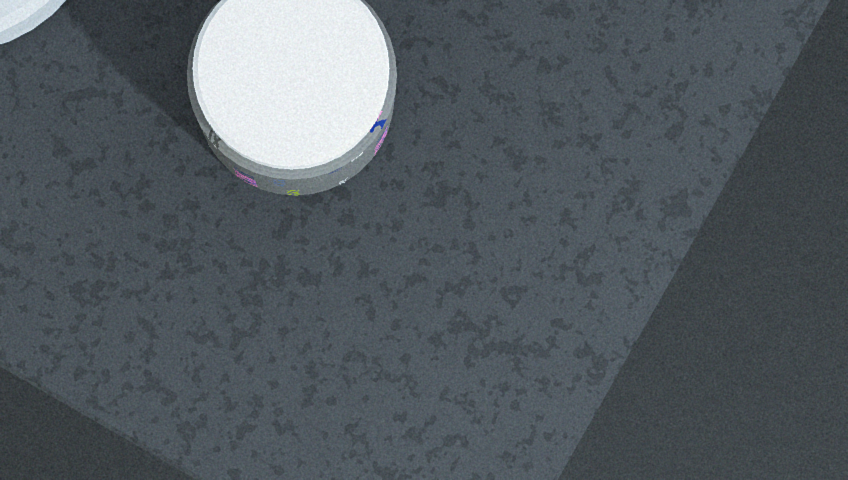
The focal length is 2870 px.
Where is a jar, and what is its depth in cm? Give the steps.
Pixel: (293, 90)
Edge pixels: (190, 97), (394, 97)
Size in the image = 394 - 190 = 204 px
Real size ~ 7.7 cm
Distance from the camera = focal length * real size / size in the image = 2870 * 7.7 / 204 = 108.3 cm
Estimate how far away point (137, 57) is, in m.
1.168
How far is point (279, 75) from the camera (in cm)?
107.3
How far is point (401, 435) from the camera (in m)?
1.159
